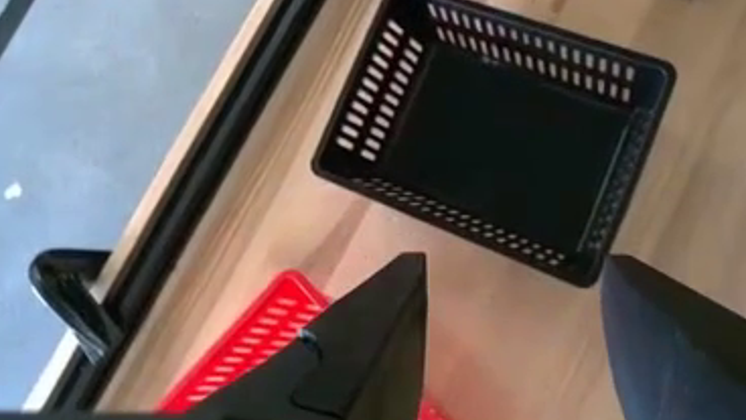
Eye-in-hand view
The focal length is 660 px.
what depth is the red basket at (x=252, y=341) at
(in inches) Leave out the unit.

13.7

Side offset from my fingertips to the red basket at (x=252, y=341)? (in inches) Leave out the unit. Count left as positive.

4.9

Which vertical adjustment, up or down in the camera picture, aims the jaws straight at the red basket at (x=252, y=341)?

down

